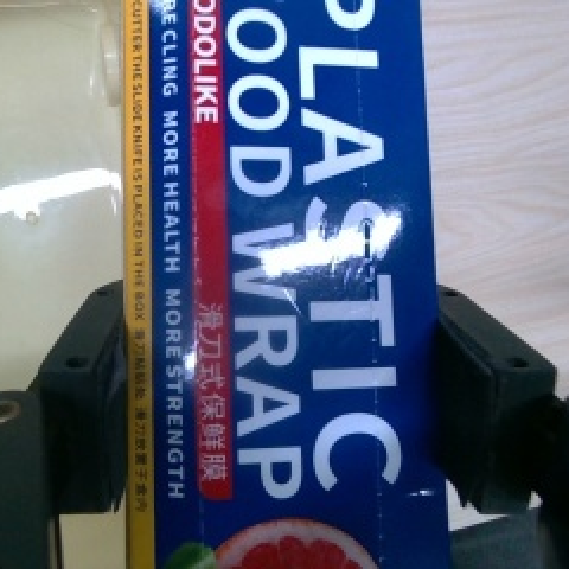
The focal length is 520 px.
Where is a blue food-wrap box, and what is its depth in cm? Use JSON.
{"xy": [280, 278], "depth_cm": 8.7}
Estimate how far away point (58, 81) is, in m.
0.35
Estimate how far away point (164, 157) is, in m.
0.09
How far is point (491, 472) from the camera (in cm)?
7.4
